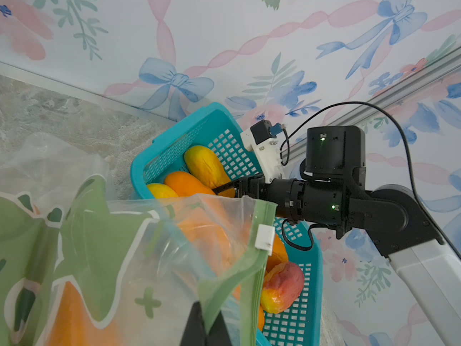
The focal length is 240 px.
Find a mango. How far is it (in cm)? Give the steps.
Pixel: (284, 280)
Edges: (278, 312), (287, 262)
Apparent size = √((287 - 278)² + (312 - 262)²) = 51 px
Real size ≈ 7.6 cm
Distance = focal length · real size / apparent size = 240 · 7.6 / 51 = 35.8 cm
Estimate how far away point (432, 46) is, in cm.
51.8
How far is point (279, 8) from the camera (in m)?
0.360
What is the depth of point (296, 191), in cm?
34.1
